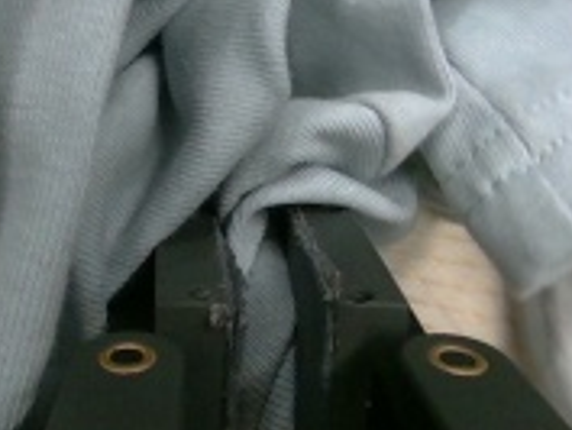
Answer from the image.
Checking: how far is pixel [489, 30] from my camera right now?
roughly 0.14 meters
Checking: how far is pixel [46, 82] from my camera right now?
roughly 0.08 meters
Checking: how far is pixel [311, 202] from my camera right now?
roughly 0.11 meters
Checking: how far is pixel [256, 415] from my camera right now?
roughly 0.09 meters
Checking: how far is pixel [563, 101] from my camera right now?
roughly 0.13 meters
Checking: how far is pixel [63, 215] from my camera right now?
roughly 0.08 meters
